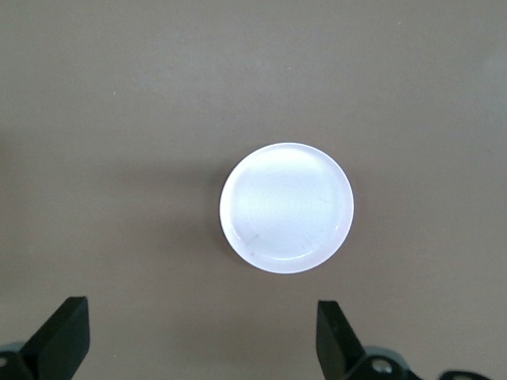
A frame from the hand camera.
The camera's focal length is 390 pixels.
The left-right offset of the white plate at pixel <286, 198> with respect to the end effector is ninety-one millimetres to the right.
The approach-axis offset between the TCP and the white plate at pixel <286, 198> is three hundred eighty-three millimetres.
